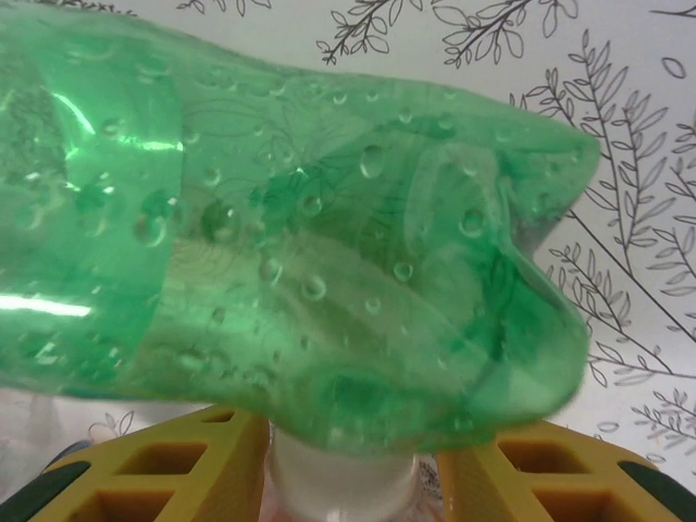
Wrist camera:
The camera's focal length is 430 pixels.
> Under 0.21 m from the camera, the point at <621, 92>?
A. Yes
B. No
A
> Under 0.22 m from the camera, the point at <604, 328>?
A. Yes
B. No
A
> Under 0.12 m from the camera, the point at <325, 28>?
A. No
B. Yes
B
